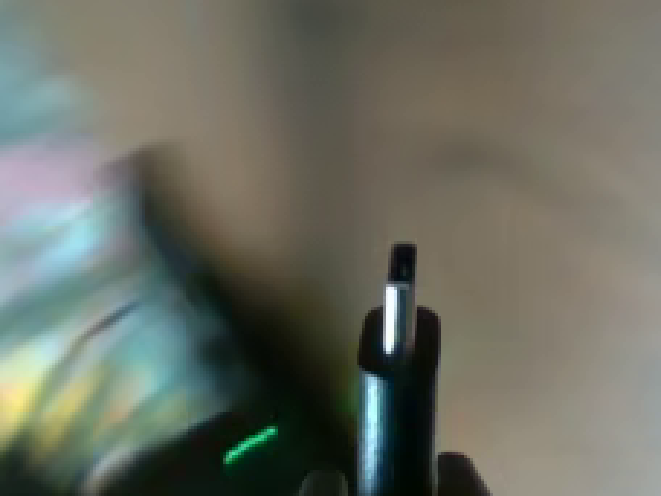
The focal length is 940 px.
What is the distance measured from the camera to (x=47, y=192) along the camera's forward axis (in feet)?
3.46

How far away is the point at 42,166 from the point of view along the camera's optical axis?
102.5cm

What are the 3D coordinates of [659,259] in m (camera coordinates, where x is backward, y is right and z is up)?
(-0.221, 0.078, -0.003)

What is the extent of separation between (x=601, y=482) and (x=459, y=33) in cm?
13.3

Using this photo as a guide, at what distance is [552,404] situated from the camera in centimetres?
27.8

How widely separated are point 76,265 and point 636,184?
1005 mm

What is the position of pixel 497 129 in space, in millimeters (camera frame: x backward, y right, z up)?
(-258, 46, 33)

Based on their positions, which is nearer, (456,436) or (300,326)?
(456,436)

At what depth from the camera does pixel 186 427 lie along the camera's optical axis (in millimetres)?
432

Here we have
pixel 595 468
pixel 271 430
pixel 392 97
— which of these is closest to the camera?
pixel 595 468

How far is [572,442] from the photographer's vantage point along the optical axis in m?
0.28

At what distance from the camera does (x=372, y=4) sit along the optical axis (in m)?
0.29

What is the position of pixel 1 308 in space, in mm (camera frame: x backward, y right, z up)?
(-1133, -388, -71)

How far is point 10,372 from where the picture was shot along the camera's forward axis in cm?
121.1

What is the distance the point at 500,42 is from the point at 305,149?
13.0 centimetres

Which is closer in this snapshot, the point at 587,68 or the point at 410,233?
the point at 587,68

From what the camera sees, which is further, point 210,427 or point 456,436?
point 210,427

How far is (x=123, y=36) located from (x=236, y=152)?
0.417 feet

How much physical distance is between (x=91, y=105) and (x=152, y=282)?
0.15 m

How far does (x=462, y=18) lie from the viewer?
0.833 feet

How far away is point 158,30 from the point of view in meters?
0.45

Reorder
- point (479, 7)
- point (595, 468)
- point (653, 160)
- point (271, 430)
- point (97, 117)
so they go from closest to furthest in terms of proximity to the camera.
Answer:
point (653, 160), point (479, 7), point (595, 468), point (271, 430), point (97, 117)

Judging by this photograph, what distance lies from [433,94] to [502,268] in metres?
0.06
